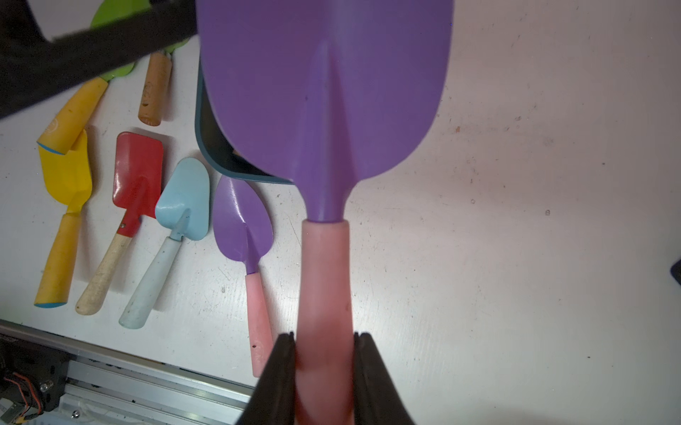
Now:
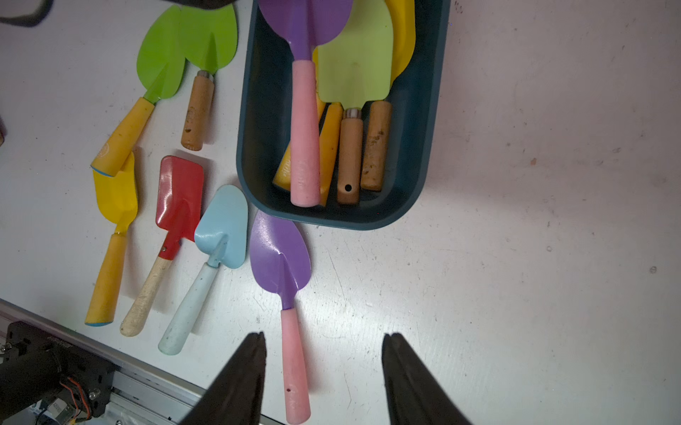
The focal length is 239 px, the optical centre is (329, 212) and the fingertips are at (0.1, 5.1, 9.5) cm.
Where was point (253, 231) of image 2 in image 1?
[216, 202]
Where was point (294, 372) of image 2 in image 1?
[259, 329]
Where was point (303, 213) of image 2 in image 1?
[264, 175]
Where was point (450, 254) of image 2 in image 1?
[396, 212]
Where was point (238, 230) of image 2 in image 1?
[200, 202]
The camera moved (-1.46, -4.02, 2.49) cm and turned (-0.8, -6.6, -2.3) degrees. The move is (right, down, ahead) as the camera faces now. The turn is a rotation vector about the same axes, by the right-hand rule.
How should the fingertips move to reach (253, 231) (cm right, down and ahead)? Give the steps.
In image 1: (216, 202)
Lens distortion: small, but non-square pixels can throw off triangulation
Estimated depth ~ 27.7 cm
Right of the camera ~ -8.8 cm
Down from the camera ~ 2.0 cm
From the fingertips = (right, down, depth) - fingertips = (-8.8, 2.0, 27.7) - (0.1, 5.1, 9.5) = (-8.9, -3.1, 18.2) cm
Would closing now pinch that exact spot? no
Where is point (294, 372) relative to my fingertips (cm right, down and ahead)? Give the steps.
In image 1: (259, 329)
Lens distortion: small
Without the rotation = (259, 329) rotated by (0.8, 6.6, 2.3) degrees = (284, 320)
Shift in y = 320 - 372 = -52 px
Pixels from centre = 320 - 212 = 108 px
Depth = (focal length * move down - pixels from centre * move ahead) / shift = (239 * (-4.02) - 108 * 2.49) / (-52) = (-960.78 - 268.92) / (-52) = -1229.7 / (-52) = 23.6 cm
Right of the camera ~ -3.5 cm
Down from the camera ~ 14.8 cm
From the fingertips = (right, down, depth) - fingertips = (-3.5, 14.8, 23.6) - (0.1, 5.1, 9.5) = (-3.6, 9.7, 14.1) cm
Would closing now pinch that exact spot? no
